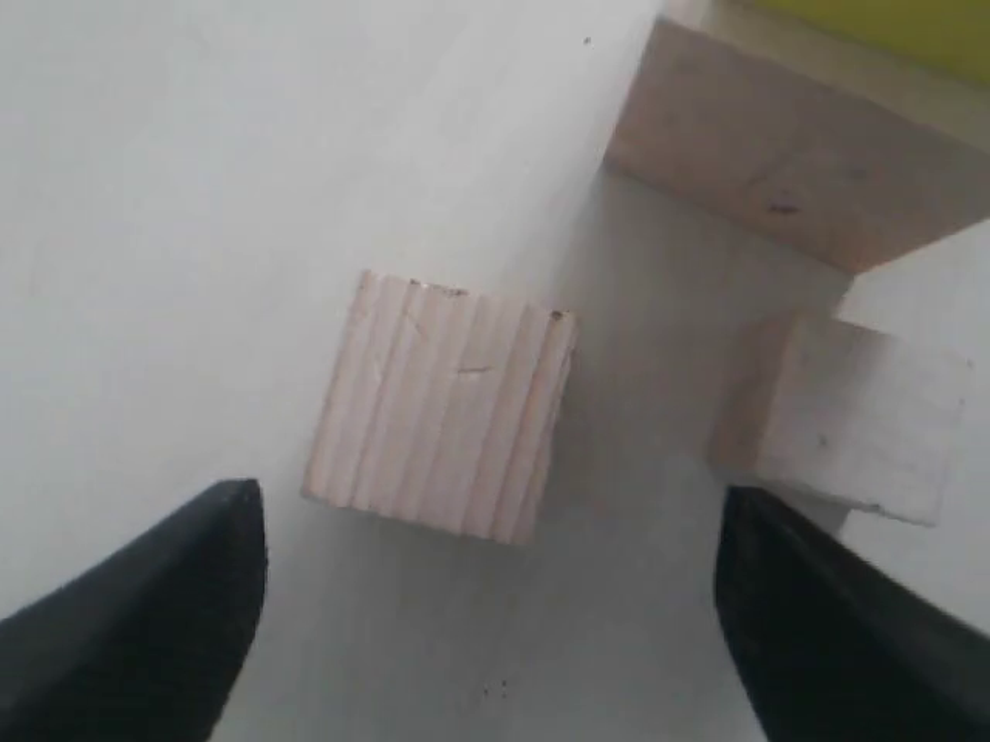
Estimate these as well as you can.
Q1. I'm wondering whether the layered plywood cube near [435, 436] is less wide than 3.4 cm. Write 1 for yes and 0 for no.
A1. 0

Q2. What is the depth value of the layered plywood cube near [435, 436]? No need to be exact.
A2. Roughly 0.16 m from the viewpoint.

